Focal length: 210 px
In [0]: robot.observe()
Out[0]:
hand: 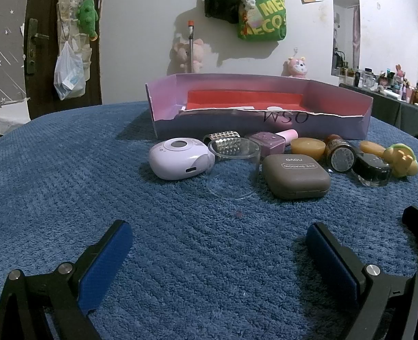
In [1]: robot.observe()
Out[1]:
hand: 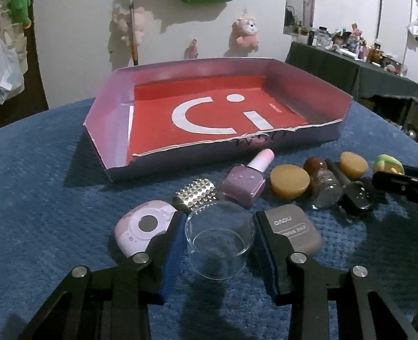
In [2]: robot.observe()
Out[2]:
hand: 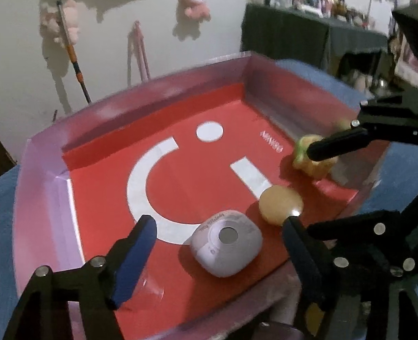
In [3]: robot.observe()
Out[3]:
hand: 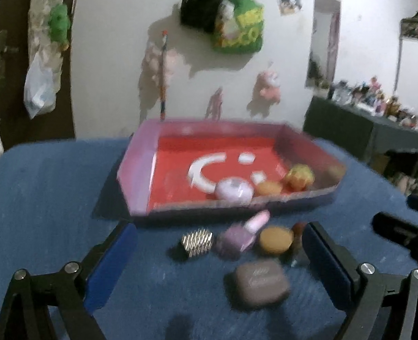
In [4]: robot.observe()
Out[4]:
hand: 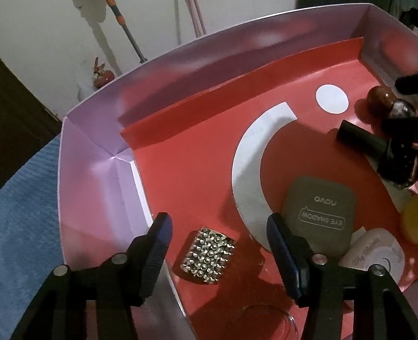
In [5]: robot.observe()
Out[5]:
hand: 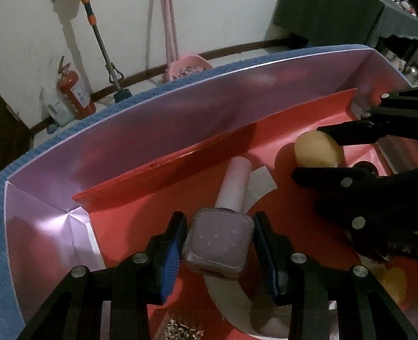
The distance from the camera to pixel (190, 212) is 5.6 in.
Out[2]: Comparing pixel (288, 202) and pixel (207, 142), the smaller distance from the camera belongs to pixel (288, 202).
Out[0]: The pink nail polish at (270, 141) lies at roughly 7.6 in from the camera.
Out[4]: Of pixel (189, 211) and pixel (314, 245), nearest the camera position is pixel (314, 245).
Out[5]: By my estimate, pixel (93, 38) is 31.8 in from the camera.
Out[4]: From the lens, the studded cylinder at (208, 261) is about 4.4 in away.
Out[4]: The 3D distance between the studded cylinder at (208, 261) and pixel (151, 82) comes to 4.9 in.
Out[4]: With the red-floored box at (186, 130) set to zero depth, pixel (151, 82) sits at -1.5 in.
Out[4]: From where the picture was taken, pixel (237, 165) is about 6.1 in away.
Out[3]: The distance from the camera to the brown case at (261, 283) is 6.5 in.
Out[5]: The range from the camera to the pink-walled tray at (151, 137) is 4.7 in.
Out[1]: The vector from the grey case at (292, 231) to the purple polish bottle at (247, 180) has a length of 2.3 in.
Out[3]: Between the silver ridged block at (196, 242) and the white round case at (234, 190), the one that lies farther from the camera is the white round case.
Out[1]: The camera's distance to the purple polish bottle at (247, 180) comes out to 7.0 in.
